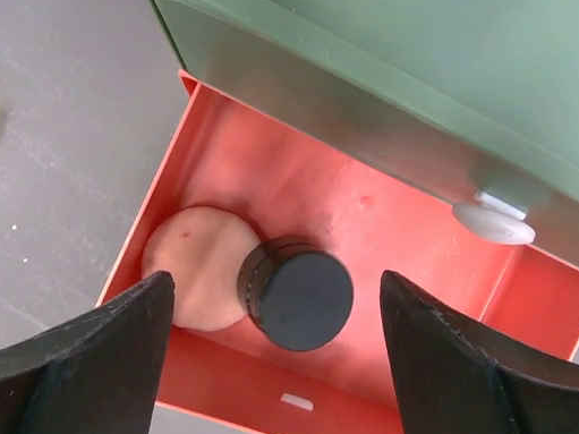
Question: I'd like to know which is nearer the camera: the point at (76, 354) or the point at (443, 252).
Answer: point at (76, 354)

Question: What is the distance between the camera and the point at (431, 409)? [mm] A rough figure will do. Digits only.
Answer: 97

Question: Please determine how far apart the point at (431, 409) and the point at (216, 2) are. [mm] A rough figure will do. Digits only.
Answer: 92

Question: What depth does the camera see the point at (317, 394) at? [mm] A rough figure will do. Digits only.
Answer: 213

